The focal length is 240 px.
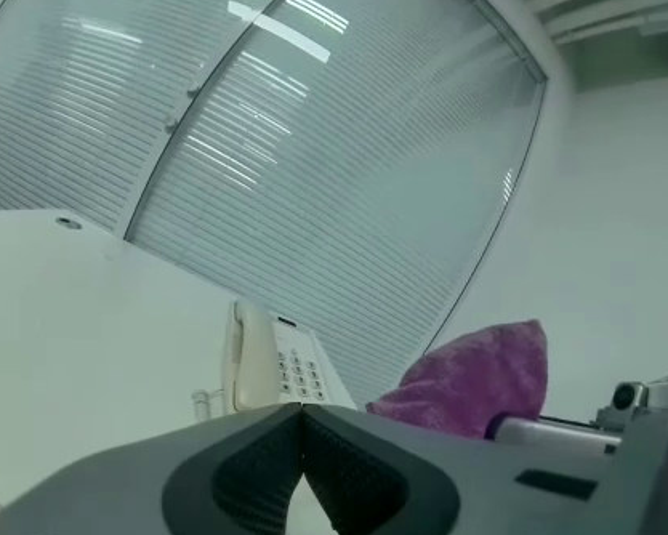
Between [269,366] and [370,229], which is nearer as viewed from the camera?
[269,366]

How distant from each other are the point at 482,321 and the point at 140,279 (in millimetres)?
1060

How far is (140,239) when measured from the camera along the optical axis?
0.533m

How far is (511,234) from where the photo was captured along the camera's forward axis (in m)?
0.874

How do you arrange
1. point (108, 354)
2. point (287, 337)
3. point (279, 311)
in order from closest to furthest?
point (108, 354)
point (287, 337)
point (279, 311)

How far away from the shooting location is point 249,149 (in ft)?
1.906

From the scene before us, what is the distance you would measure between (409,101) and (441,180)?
0.273 metres

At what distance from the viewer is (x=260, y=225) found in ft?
2.074

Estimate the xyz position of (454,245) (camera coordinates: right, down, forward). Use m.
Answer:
(0.437, -0.082, 0.849)

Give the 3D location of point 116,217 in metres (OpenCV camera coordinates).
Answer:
(-0.559, -0.143, 0.481)

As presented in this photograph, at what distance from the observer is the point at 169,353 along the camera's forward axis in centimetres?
27.8

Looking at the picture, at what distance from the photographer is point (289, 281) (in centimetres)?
69.0

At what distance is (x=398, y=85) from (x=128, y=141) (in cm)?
78.5

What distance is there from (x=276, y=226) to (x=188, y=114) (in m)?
0.385

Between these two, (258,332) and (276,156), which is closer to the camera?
(258,332)

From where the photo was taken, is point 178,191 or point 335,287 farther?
point 335,287

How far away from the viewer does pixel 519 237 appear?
33.67 inches

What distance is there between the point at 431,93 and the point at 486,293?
73.7cm

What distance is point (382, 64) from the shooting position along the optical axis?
2.085ft

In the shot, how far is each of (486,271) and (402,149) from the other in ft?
1.849

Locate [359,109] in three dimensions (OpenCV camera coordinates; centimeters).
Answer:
(8.2, -45.9, 64.7)

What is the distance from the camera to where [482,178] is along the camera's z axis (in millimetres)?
833

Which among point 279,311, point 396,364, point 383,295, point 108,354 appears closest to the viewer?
point 108,354
